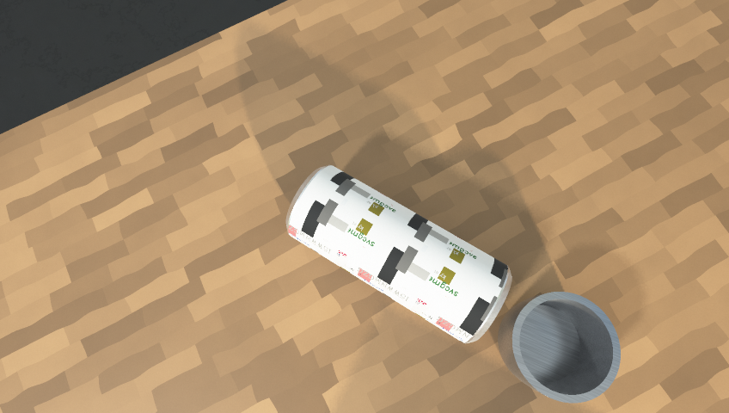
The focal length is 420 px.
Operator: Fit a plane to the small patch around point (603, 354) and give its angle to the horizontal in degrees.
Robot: 88
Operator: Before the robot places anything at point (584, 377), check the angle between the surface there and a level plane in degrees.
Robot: 87
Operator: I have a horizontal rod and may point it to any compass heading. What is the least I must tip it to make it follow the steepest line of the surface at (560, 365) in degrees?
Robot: 0
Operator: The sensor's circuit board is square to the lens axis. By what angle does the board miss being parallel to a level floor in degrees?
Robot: 16
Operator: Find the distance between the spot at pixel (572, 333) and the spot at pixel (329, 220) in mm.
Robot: 171
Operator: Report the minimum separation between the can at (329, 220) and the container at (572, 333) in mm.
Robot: 12
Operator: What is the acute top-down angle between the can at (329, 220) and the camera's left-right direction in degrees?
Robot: 32
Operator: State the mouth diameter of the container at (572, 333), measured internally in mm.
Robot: 51
